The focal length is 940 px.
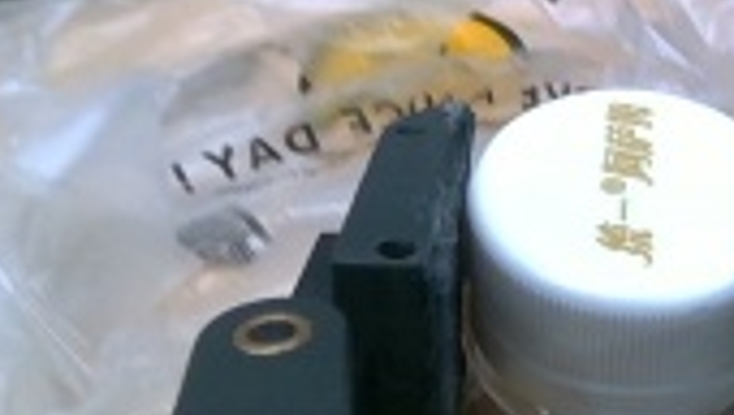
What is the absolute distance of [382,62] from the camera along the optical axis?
38.4 centimetres

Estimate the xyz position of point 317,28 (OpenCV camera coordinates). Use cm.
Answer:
(-1.8, -6.9, 36.1)

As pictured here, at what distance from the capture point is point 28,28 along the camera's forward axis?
0.347 m

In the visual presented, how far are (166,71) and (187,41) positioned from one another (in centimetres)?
2.6

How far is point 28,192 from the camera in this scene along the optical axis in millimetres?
268

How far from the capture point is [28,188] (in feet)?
0.884

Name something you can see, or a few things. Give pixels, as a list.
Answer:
- white cap (628, 218)

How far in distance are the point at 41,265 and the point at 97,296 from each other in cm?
1.8

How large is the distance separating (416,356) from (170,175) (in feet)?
0.976

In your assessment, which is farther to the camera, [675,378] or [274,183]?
[274,183]

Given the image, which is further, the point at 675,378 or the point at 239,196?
the point at 239,196

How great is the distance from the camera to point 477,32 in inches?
14.72

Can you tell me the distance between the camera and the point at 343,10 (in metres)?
0.357

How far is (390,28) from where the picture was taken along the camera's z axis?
35.6cm

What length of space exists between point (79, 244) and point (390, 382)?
0.221 m

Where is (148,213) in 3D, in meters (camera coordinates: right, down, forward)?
(-0.069, 0.001, 0.320)

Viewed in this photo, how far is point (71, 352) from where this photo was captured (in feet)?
0.837
